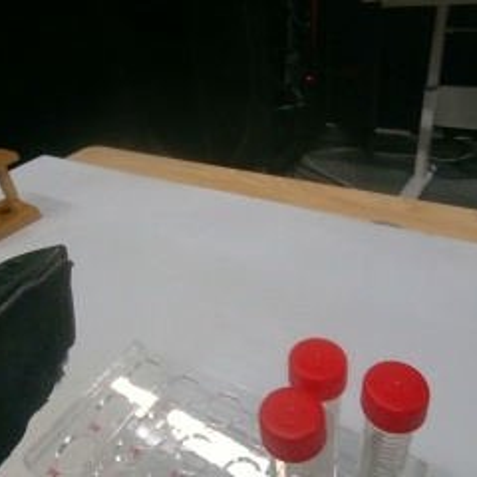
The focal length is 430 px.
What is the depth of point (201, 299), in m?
0.372
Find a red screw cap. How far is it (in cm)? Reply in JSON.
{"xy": [293, 422], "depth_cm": 13.0}
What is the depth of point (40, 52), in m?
1.372
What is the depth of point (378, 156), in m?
2.003
